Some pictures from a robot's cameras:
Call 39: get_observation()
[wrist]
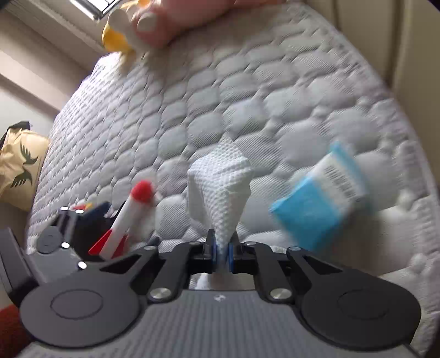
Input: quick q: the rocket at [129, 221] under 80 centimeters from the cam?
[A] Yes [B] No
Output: A
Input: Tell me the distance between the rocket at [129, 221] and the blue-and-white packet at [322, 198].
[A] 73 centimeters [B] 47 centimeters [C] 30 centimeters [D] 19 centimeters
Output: C
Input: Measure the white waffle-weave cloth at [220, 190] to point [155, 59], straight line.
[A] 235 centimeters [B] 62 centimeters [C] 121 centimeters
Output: B
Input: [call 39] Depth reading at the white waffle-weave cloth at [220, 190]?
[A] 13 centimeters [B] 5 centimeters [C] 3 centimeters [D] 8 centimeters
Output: A
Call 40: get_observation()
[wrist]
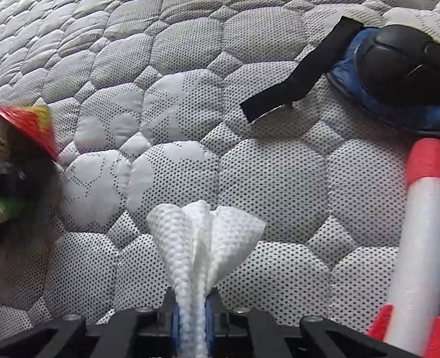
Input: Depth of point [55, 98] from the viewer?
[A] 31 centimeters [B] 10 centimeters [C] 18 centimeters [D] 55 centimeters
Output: A
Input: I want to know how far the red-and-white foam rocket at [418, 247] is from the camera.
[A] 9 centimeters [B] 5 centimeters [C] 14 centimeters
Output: C
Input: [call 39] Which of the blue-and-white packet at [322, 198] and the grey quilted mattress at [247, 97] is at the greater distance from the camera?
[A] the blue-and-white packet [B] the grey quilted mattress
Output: B
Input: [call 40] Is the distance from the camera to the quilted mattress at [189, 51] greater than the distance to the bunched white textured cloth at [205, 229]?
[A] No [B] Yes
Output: B
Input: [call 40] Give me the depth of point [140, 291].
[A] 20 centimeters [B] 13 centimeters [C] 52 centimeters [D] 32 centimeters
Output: A
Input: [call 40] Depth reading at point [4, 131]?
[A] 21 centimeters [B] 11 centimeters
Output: A
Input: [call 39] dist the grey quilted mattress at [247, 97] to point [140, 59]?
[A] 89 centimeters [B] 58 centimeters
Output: B
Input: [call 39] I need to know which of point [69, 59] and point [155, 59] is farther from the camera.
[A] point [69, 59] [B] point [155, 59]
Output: A
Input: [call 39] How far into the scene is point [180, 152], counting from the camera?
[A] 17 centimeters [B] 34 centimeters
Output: B
